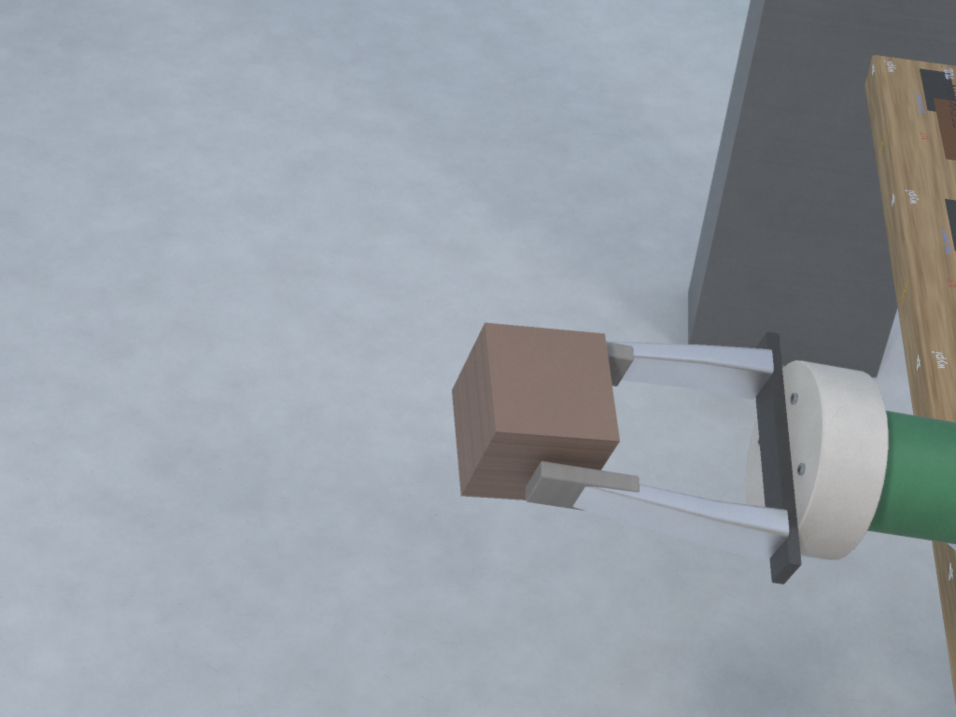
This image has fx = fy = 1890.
Query: Distance of the cube at pixel (531, 407) from the lens?
Result: around 0.73 m
Query: I need to know: is the spot at (610, 716) over 1 m from the camera?
Result: yep
Query: How far apart are the spot at (123, 475) and the cube at pixel (531, 407) in real space, point to point?
Result: around 1.50 m
Query: Which lies at the greater depth: the spot at (359, 197) or the spot at (123, 475)?
Result: the spot at (359, 197)
Query: In this picture, how far from the camera is the spot at (344, 529)?
Result: around 2.14 m
